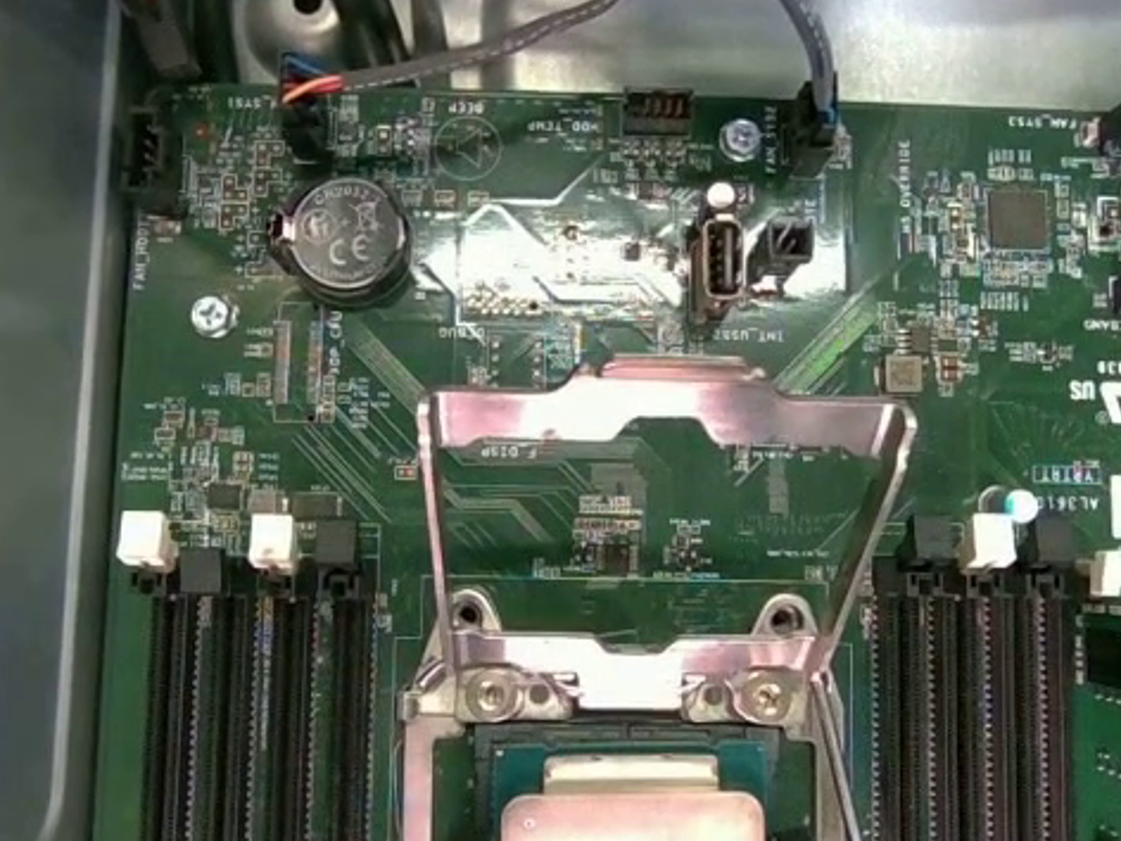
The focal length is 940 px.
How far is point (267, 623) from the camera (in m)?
0.159
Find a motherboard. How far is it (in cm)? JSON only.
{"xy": [1086, 654], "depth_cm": 15.6}
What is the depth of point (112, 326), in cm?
16.5
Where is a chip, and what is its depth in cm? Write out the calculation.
Pixel: (1017, 210)
Edge pixels: (989, 219), (1048, 219)
Size in the image = 1048 - 989 = 59 px
Real size: about 1.1 cm
Distance from the camera = focal length * real size / size in the image = 940 * 1.1 / 59 = 17.5 cm
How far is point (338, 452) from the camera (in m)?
0.165
